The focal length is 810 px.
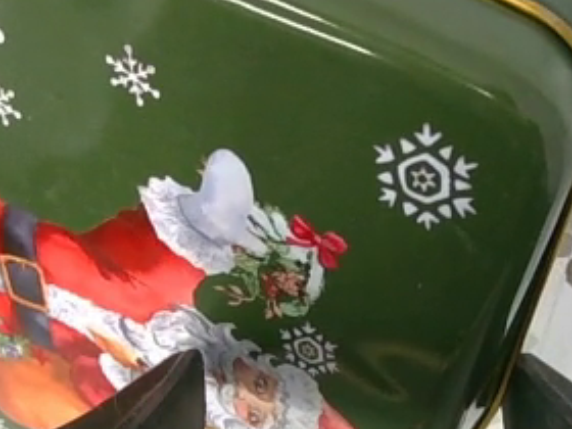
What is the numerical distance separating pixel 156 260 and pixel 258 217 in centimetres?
2.6

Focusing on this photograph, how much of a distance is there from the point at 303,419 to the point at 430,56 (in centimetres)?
7.6

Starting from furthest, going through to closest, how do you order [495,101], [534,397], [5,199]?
[5,199] → [534,397] → [495,101]

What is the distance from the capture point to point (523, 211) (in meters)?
0.098

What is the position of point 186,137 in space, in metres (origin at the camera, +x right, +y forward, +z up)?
(-0.014, 0.116, 0.011)

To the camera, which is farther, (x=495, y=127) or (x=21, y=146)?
(x=21, y=146)

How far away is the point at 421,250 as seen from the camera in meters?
0.107

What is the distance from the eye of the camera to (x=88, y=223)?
0.458 feet

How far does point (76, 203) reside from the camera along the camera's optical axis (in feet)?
0.453

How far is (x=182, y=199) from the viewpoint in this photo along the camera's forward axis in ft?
0.407

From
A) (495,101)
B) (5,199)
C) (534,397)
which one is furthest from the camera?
(5,199)

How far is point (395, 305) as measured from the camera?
116mm

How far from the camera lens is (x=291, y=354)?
13.4cm

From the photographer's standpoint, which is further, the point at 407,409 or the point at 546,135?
the point at 407,409

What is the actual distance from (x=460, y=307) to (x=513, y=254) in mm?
12

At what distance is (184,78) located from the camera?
110 mm

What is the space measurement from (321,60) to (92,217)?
0.058m

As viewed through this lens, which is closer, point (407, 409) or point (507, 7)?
point (507, 7)

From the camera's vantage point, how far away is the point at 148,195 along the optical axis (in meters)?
0.128

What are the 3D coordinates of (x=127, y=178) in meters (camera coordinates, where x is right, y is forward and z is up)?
(-0.024, 0.128, 0.005)

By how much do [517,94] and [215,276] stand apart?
2.38 inches

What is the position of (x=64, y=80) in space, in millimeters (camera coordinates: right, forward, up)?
(-32, 122, 19)

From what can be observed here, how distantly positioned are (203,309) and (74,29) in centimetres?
5.0
